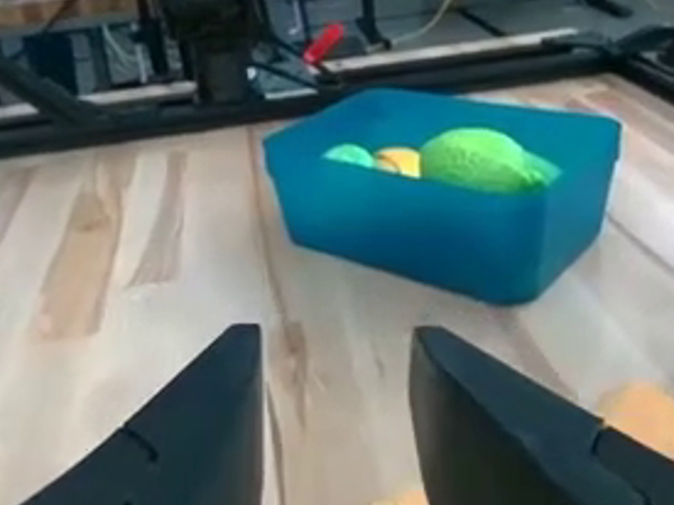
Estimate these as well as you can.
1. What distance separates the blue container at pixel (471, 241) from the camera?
16.3 inches
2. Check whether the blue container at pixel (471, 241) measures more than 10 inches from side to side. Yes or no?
no
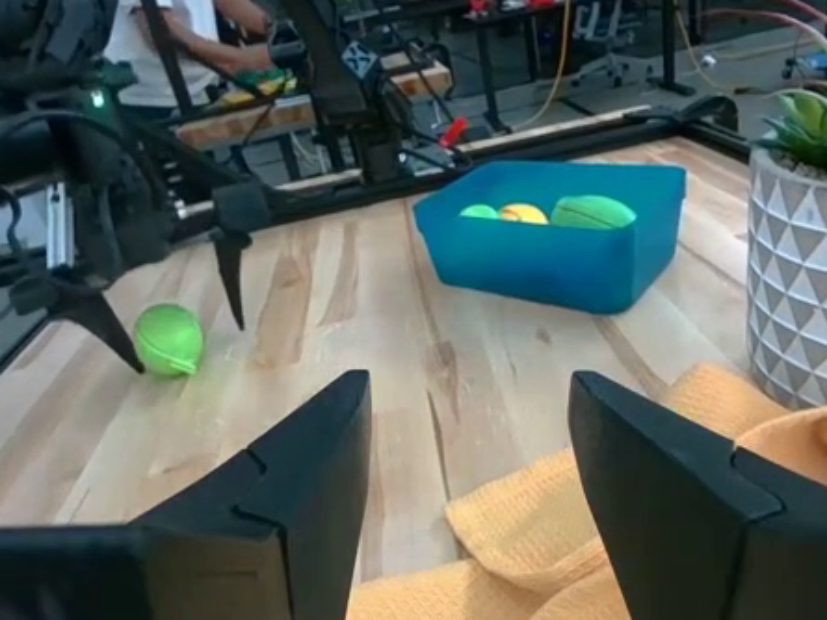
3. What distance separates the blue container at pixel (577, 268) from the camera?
16.1 inches
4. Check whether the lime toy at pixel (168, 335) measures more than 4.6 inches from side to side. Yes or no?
no
